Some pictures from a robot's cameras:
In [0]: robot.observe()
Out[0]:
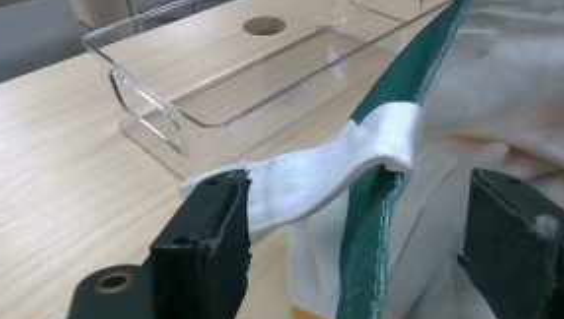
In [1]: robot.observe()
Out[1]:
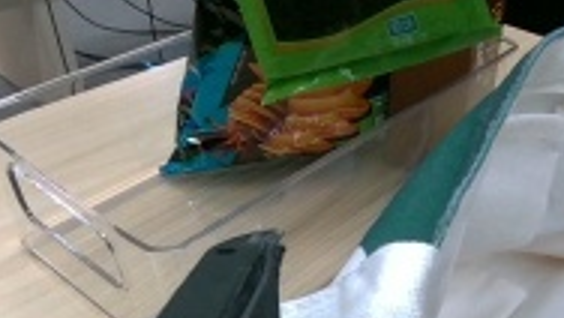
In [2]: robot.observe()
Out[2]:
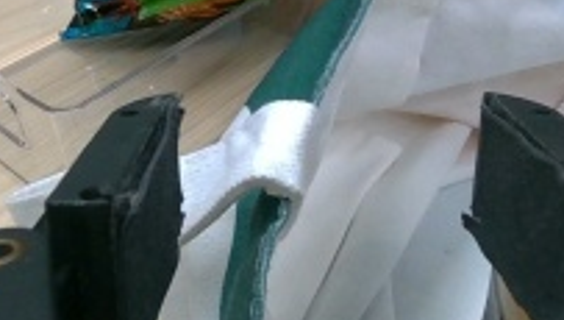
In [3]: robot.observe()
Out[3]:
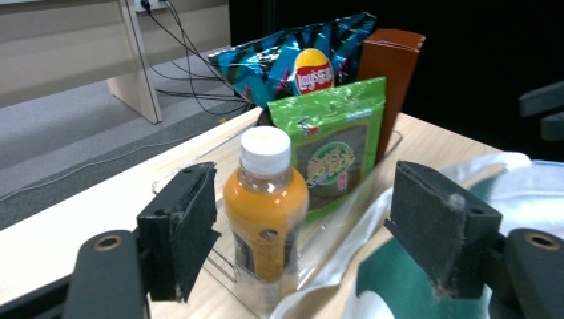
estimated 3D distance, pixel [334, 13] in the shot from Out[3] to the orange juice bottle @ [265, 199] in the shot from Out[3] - 122.7 cm
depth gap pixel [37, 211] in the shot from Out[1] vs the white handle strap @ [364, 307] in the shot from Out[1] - 26.9 cm
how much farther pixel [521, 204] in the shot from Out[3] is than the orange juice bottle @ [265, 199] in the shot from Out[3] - 5.7 cm
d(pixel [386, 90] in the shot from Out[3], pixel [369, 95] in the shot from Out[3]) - 2.3 cm
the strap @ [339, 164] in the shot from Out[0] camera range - 11.1 cm
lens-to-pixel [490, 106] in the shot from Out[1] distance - 17.4 cm
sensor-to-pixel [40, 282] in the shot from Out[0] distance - 25.1 cm
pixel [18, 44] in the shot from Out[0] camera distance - 185.4 cm
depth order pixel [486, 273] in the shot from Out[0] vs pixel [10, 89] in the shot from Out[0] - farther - pixel [10, 89] in the shot from Out[0]
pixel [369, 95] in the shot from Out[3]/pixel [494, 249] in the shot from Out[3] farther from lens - pixel [369, 95] in the shot from Out[3]
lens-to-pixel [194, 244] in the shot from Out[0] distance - 7.2 cm
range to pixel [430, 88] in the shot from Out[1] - 37.0 cm
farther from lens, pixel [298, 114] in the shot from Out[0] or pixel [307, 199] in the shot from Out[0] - pixel [298, 114] in the shot from Out[0]
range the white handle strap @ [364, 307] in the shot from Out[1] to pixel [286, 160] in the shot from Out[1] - 29.5 cm
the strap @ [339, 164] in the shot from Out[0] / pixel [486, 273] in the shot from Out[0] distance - 4.4 cm
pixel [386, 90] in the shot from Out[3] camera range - 28.3 cm
